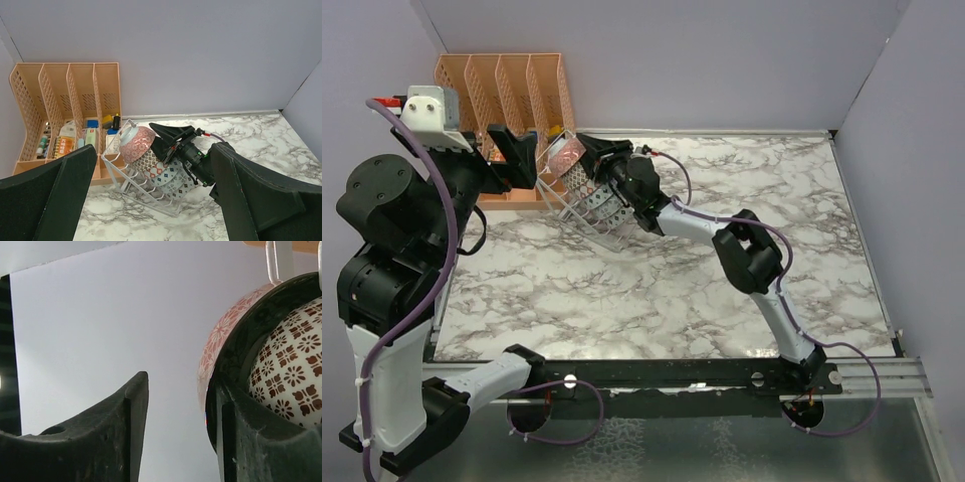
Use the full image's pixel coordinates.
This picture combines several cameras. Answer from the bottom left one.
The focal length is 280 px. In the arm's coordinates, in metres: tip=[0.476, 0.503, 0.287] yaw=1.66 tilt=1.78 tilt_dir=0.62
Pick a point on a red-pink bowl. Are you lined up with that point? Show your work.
Red-pink bowl: at (228, 337)
Where the gripper would land, going straight down: (203, 376)
Offset right in the picture ~ -0.012 m, ignoring height (the point only appears right of the landing spot because of the viewpoint)
Offset up in the picture ~ -0.019 m, ignoring height (the point only appears above the landing spot because of the viewpoint)
Picture right, in the arm's axes = (cos(yaw), sin(yaw)) = (cos(1.66), sin(1.66)) = (-0.089, 0.996)
Picture up, in the arm's axes = (-sin(yaw), cos(yaw)) = (-0.996, -0.089)
Move = offset right * picture right + offset up * picture up = -0.012 * (-0.089, 0.996) + (-0.019) * (-0.996, -0.089) = (0.020, -0.010) m
Target = tip + move = (0.476, 0.503) + (0.020, -0.010) = (0.496, 0.493) m
Length of the move = sqrt(0.020**2 + (-0.010)**2) = 0.022 m
Lined up (within 0.02 m)? 0.022 >= 0.02, so no
